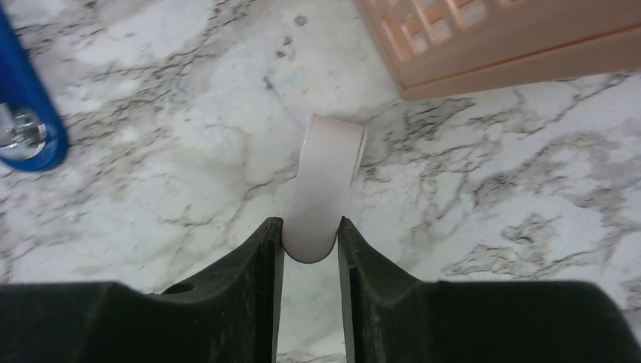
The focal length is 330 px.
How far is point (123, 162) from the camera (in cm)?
17.7
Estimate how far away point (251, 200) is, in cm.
18.4
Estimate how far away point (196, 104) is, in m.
0.172
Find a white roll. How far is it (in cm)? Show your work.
Position in the image: (326, 181)
Opposite edges: (302, 263), (340, 120)
Size in pixels = √((340 - 302)² + (263 - 120)²) = 148 px
Actual size ≈ 5.8 cm
Distance from the camera = focal length × actual size / size in pixels = 330 × 5.8 / 148 = 12.9 cm
